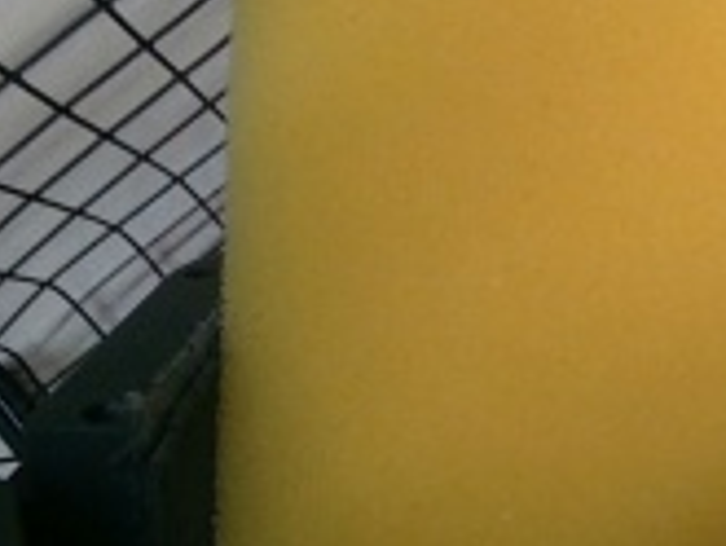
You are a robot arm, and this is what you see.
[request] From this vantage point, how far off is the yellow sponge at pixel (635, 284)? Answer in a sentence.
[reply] Relative to the camera, the yellow sponge at pixel (635, 284) sits at a depth of 7.1 centimeters.
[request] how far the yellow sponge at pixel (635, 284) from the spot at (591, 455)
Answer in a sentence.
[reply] In the real scene, the yellow sponge at pixel (635, 284) and the spot at (591, 455) are separated by 1.3 centimeters, point to point.
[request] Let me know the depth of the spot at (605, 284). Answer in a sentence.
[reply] Looking through the camera, the spot at (605, 284) is about 7.1 centimeters away.
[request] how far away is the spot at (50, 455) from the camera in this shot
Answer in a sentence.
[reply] The distance from the camera to the spot at (50, 455) is 6.9 centimeters.
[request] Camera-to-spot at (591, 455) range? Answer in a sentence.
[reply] Relative to the camera, the spot at (591, 455) sits at a depth of 7.1 centimeters.
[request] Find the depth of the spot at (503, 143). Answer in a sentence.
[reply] The camera sees the spot at (503, 143) at a depth of 7.3 centimeters.
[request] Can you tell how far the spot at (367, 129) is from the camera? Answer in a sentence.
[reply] The camera sees the spot at (367, 129) at a depth of 7.5 centimeters.
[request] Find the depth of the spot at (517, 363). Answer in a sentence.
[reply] From where the picture was taken, the spot at (517, 363) is about 7.3 centimeters away.
